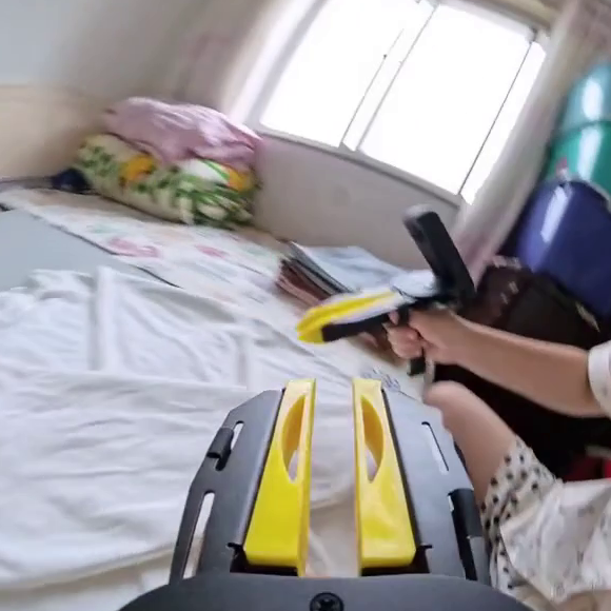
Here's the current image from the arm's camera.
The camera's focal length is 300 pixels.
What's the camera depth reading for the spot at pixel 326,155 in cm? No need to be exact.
approximately 250 cm
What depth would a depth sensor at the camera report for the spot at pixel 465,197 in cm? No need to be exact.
approximately 228 cm
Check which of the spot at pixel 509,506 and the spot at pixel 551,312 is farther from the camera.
the spot at pixel 551,312
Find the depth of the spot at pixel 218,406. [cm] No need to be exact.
approximately 50 cm
